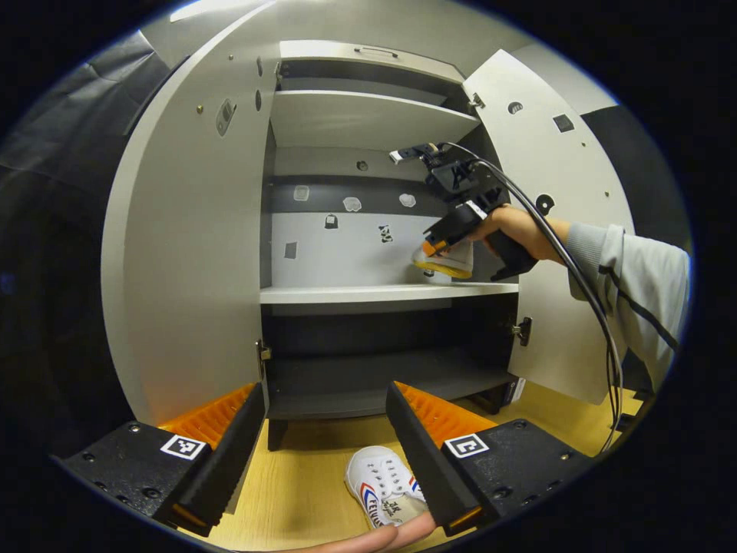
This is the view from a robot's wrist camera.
> Depth to the shoe cabinet at (x=371, y=115), please.
a) 91 cm
b) 181 cm
c) 45 cm
d) 363 cm
c
> Which has the larger distance to the camera, the spot at (x=178, y=228) or the spot at (x=294, y=342)?
a) the spot at (x=294, y=342)
b) the spot at (x=178, y=228)
a
> I'm wondering how far the shoe cabinet at (x=371, y=115) is from the spot at (x=294, y=342).
a) 64 cm
b) 115 cm
c) 209 cm
d) 35 cm
a
> What's the distance to the spot at (x=449, y=128) from the camera position?
a) 27 cm
b) 49 cm
c) 90 cm
d) 15 cm
b
